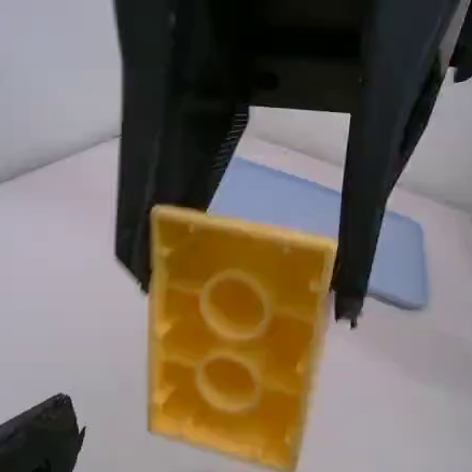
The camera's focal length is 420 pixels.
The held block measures 3.3 centimetres across.
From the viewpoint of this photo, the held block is 7.9 centimetres away.
